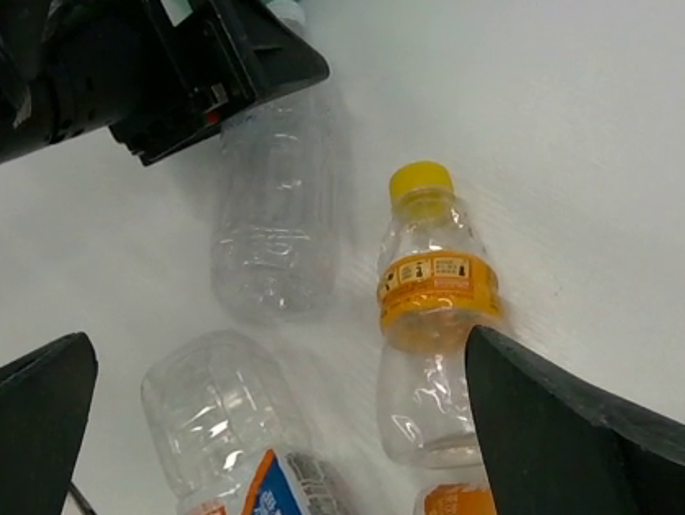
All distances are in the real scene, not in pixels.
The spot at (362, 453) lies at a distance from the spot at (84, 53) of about 23 centimetres.
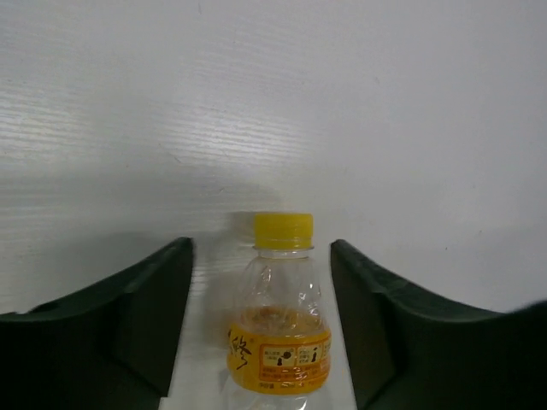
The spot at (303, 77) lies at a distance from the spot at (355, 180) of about 8 centimetres.
